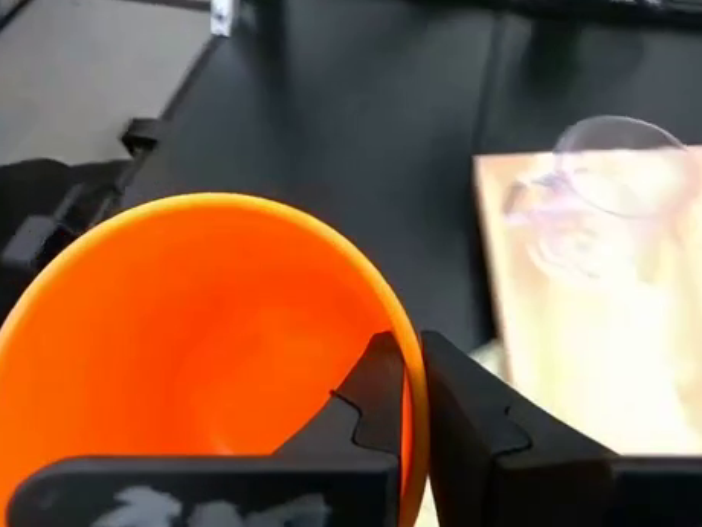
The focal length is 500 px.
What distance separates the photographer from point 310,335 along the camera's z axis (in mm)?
146

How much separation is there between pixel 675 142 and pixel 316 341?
407 mm

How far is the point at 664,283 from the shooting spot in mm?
325

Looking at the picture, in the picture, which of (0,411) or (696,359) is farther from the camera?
(696,359)

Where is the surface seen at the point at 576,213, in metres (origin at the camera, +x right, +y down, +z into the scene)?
(0.165, -0.037, 0.358)

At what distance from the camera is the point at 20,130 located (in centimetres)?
187.5

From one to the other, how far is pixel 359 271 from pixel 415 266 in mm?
306

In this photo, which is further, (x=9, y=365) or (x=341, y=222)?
(x=341, y=222)

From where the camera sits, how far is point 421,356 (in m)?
0.09

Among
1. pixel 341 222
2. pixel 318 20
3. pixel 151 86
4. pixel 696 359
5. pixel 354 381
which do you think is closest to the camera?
pixel 354 381

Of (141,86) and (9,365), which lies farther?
(141,86)

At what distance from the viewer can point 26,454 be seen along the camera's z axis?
10.2 cm

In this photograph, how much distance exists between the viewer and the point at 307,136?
0.48m

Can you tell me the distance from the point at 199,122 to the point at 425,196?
0.24 meters

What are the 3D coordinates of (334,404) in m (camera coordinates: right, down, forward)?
(-0.002, 0.020, 0.071)

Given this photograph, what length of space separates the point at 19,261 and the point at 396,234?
0.29m

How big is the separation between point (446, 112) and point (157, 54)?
193.7cm

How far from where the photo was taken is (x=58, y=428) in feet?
0.36

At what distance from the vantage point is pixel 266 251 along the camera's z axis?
12.3cm

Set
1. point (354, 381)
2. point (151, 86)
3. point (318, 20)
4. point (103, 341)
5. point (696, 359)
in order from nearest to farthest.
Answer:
point (354, 381)
point (103, 341)
point (696, 359)
point (318, 20)
point (151, 86)

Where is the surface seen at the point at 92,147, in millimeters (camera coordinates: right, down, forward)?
(-931, -417, 1792)

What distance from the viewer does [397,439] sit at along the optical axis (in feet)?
0.20

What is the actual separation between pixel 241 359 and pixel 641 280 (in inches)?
11.46
